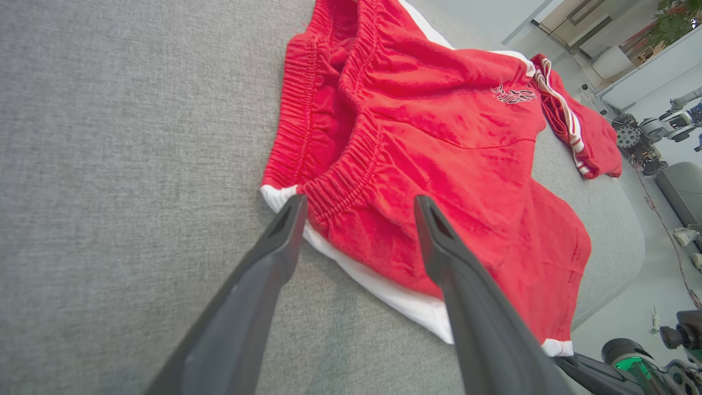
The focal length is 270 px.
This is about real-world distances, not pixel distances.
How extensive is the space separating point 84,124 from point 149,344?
0.087 m

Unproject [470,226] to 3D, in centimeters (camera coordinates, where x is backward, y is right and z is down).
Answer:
(-15.5, 7.0, 2.2)

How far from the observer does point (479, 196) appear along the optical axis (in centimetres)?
17.4

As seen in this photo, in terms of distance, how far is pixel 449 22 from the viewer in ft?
1.172

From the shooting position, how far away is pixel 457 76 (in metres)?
0.209

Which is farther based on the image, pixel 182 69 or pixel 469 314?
pixel 182 69

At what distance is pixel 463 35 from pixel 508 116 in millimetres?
179

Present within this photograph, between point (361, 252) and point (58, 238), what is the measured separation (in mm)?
111

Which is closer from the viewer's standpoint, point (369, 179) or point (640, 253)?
point (369, 179)

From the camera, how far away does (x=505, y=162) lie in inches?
7.69

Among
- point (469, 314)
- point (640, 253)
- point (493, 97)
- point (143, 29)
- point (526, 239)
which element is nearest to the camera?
point (469, 314)

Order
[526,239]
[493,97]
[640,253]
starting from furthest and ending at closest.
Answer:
[640,253] > [493,97] > [526,239]

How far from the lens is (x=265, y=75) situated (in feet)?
0.485

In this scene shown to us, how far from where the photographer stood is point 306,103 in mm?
148

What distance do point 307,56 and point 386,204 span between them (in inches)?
3.49

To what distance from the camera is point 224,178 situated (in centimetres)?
11.7

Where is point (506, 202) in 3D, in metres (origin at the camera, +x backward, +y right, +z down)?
(-0.178, 0.105, 0.010)

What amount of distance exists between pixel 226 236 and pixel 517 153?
20.2 cm

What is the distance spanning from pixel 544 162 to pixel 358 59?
255 millimetres

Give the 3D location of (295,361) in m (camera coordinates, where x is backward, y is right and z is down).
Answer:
(-0.113, -0.024, 0.074)

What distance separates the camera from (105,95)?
0.106 meters

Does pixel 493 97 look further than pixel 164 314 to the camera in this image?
Yes

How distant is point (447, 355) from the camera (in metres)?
0.157
